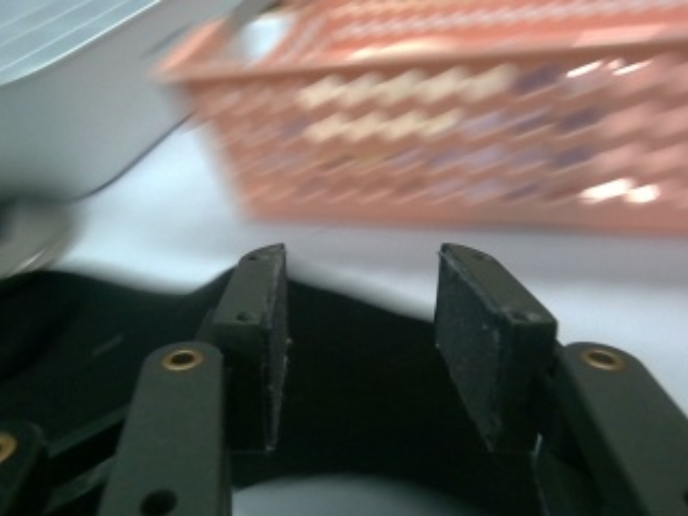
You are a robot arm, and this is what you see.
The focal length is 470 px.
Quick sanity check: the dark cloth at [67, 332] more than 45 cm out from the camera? Nope.
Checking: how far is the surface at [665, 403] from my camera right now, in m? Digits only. 0.062
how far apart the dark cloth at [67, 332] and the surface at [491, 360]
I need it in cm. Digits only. 19.0
